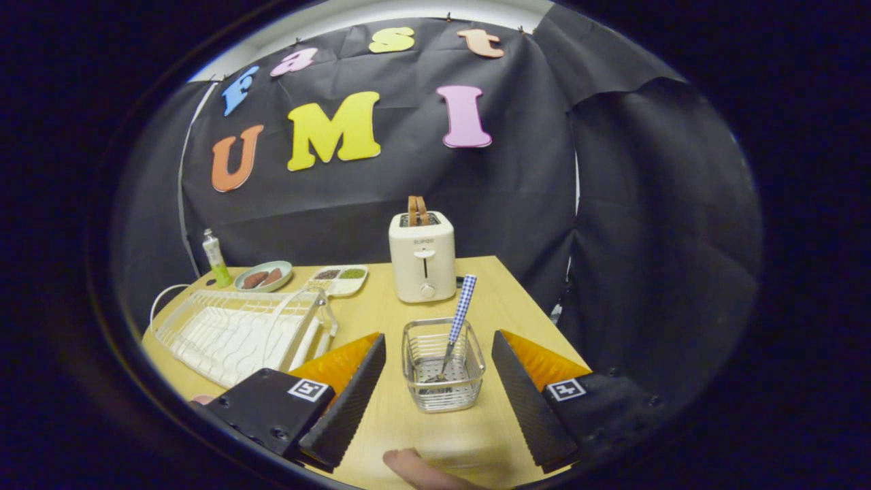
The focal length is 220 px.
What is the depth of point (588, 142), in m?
0.569
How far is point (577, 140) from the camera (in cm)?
63.0
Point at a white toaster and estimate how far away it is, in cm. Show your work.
Pixel: (422, 243)
Endpoints: (391, 260), (454, 253)
Apparent span = sqrt((454 - 391)^2 + (260 - 253)^2) = 63 px
True span ≈ 11.4 cm
Depth = focal length * true span / apparent span = 220 * 11.4 / 63 = 39.8 cm
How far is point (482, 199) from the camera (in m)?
0.716
